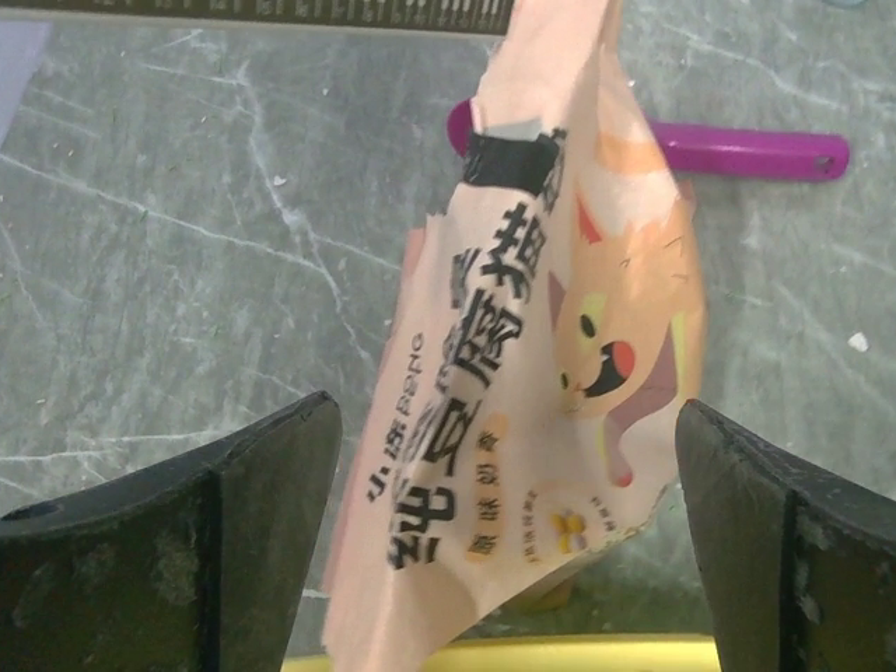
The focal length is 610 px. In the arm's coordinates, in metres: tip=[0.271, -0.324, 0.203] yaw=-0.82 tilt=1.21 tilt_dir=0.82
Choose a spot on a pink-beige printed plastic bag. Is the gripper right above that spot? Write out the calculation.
Pink-beige printed plastic bag: pixel (514, 468)
Where the gripper would land: (554, 455)
Error right in the image ≈ -0.012 m
Error up in the image ≈ -0.005 m
Image right, in the arm's axes = (cos(yaw), sin(yaw)) = (cos(-0.82), sin(-0.82)) = (0.682, -0.731)
Image up, in the arm's axes = (-sin(yaw), cos(yaw)) = (0.731, 0.682)
Move = error right × image right + error up × image up = -0.012 × (0.682, -0.731) + (-0.005) × (0.731, 0.682) = (-0.012, 0.005) m
New position = tip + move = (0.271, -0.324) + (-0.012, 0.005) = (0.259, -0.319) m
Length of the move = √((-0.012)² + 0.005²) = 0.013 m
Lined up (within 0.02 m)? 0.013 < 0.02, so yes
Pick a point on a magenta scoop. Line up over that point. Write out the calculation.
Magenta scoop: pixel (762, 154)
Where the gripper would land: (554, 455)
Error right in the image ≈ 0.108 m
Error up in the image ≈ 0.178 m
Image right, in the arm's axes = (cos(yaw), sin(yaw)) = (cos(-0.82), sin(-0.82)) = (0.682, -0.731)
Image up, in the arm's axes = (-sin(yaw), cos(yaw)) = (0.731, 0.682)
Move = error right × image right + error up × image up = 0.108 × (0.682, -0.731) + 0.178 × (0.731, 0.682) = (0.204, 0.042) m
New position = tip + move = (0.271, -0.324) + (0.204, 0.042) = (0.475, -0.282) m
Length of the move = √(0.204² + 0.042²) = 0.208 m
Lined up before moving (within 0.02 m)? 0.208 ≥ 0.02, so no
